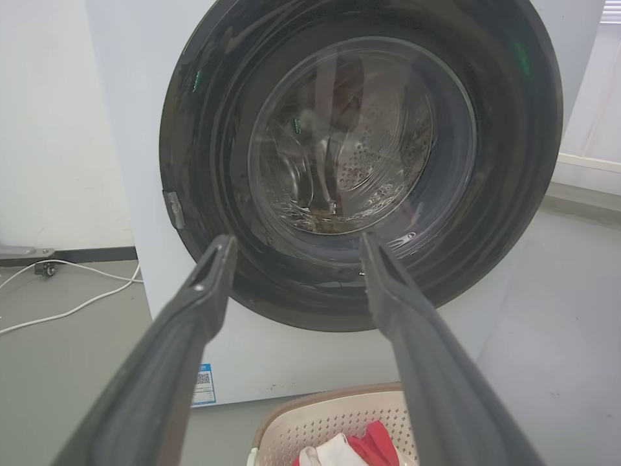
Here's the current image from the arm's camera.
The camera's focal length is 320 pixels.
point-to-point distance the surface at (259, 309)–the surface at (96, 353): 21.4 inches.
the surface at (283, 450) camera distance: 19.0 inches.
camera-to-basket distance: 19.7 inches.
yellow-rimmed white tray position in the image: Not in the image.
